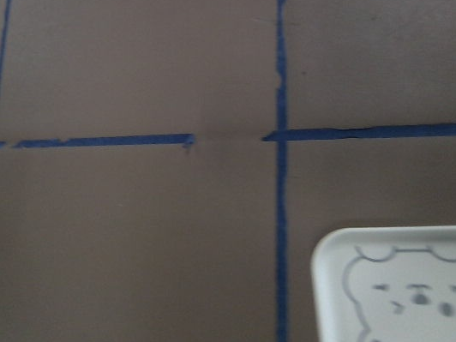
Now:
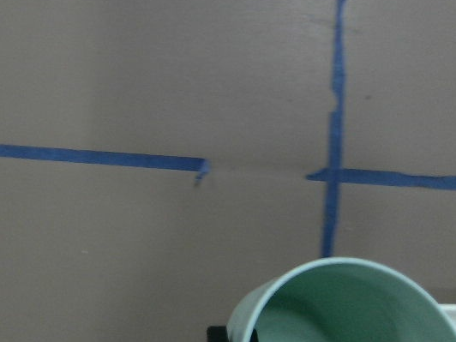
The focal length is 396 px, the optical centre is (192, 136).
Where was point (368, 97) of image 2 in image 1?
[306, 72]
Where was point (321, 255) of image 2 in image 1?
[276, 197]
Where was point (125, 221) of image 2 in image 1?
[143, 182]
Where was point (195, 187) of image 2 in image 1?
[186, 155]
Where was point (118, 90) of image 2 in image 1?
[136, 94]
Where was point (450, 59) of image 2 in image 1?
[372, 31]
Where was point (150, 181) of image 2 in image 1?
[157, 153]
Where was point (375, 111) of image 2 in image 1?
[312, 82]
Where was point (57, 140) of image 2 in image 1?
[101, 132]
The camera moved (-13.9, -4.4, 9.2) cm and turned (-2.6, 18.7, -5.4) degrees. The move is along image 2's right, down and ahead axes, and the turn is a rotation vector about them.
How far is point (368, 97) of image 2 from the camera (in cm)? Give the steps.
In image 1: (306, 72)
Lens distortion: small
With the camera's turn undone = (306, 72) rotated by (2.6, -18.7, 5.4) degrees = (180, 61)
Disparity in x = 180 − 368 = -188 px
Pixels from centre = 180 − 192 = -12 px
Depth = (focal length × move right − pixels from centre × move ahead) / disparity = (396 × (-13.9) − (-12) × 9.2) / (-188) = (-5504.4 − (-110.4)) / (-188) = -5394 / (-188) = 28.7 cm
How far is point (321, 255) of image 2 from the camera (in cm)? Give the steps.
In image 1: (276, 197)
Lens distortion: small
With the camera's turn undone = (276, 197) rotated by (2.6, -18.7, 5.4) degrees = (140, 179)
Disparity in x = 140 − 321 = -181 px
Pixels from centre = 140 − 192 = -52 px
Depth = (focal length × move right − pixels from centre × move ahead) / disparity = (396 × (-13.9) − (-52) × 9.2) / (-181) = (-5504.4 − (-478.4)) / (-181) = -5026 / (-181) = 27.8 cm
